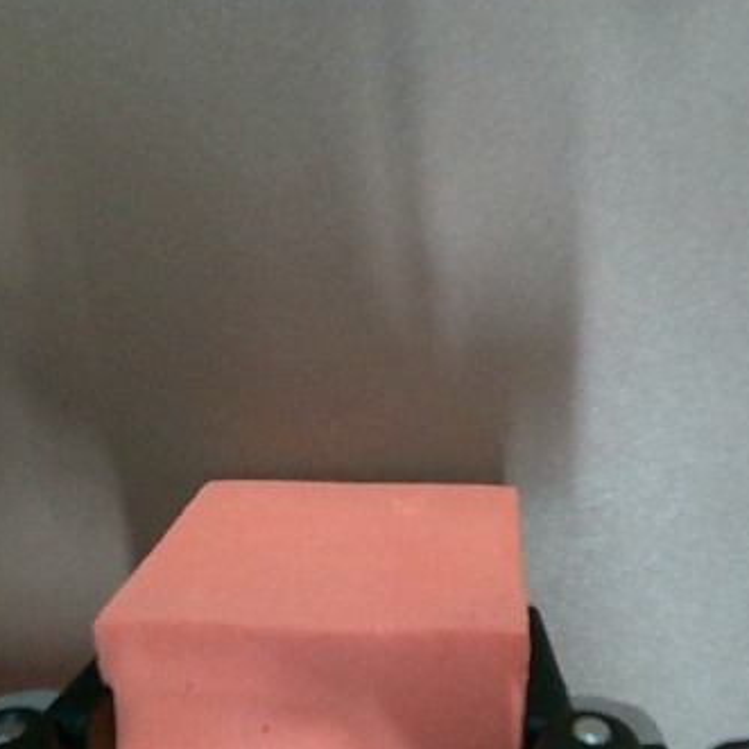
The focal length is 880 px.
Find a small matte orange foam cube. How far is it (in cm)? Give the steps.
Pixel: (317, 646)
Edges: (107, 679), (523, 679)
Span in pixels = 523 - 107 = 416 px
True span ≈ 5.8 cm
Depth = focal length × true span / span in pixels = 880 × 5.8 / 416 = 12.3 cm
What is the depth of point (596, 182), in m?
0.16
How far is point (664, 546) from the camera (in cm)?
17.9
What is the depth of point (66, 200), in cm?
16.9
